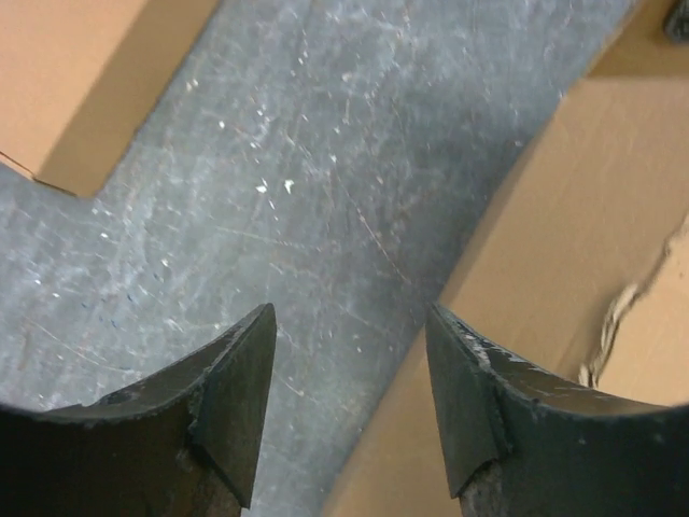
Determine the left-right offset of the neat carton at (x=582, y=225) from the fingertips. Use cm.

Right: 9.9 cm

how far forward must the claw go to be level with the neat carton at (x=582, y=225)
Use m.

0.040 m

